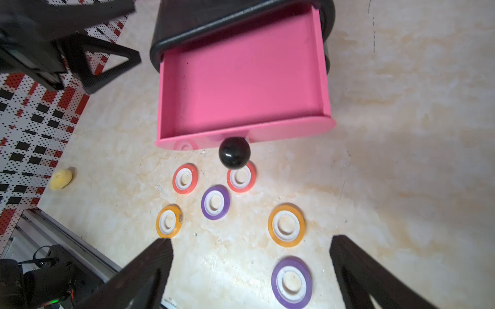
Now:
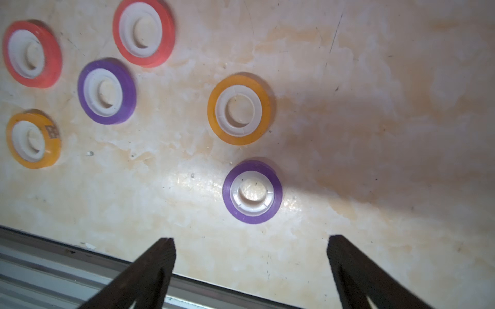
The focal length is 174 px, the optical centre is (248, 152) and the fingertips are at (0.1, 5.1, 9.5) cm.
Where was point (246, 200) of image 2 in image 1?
[286, 288]
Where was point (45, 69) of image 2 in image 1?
[189, 186]
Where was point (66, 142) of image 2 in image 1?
[184, 225]
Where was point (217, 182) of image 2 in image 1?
[268, 270]
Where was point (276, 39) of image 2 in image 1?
[308, 188]
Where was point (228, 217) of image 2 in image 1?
[272, 300]
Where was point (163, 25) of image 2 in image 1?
[251, 174]
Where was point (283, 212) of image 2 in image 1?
[313, 304]
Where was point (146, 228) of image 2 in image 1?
[215, 296]
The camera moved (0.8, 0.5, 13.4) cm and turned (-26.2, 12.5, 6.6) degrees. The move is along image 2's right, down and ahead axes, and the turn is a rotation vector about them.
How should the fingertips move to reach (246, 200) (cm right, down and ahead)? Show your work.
In image 1: (286, 288)
Lens distortion: small, but non-square pixels can throw off triangulation
Depth ≈ 16.4 cm
Right of the camera ≈ -0.2 cm
Down from the camera ≈ 4.2 cm
Offset = (right, down, depth) − fingertips = (-0.2, 4.2, 16.4) − (0.1, 5.1, 9.5) = (-0.3, -0.9, 6.9) cm
Between the fingers? no
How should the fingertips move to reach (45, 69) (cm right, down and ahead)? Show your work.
In image 1: (189, 186)
Lens distortion: small
Corrected for the turn = (189, 186) rotated by (26.2, -12.5, -6.6) degrees = (141, 114)
Parallax in x = 141 − 45 = 96 px
Pixels from centre = 141 − 248 = -107 px
Depth = (focal length × move right − pixels from centre × move ahead) ÷ parallax = (174 × 0.8 − (-107) × 13.4) ÷ 96 = (139.2 − (-1433.8)) ÷ 96 = 1573 ÷ 96 = 16.4 cm
Right of the camera ≈ -19.3 cm
Down from the camera ≈ -7.2 cm
Offset = (right, down, depth) − fingertips = (-19.3, -7.2, 16.4) − (0.1, 5.1, 9.5) = (-19.4, -12.3, 6.9) cm
Between the fingers? no
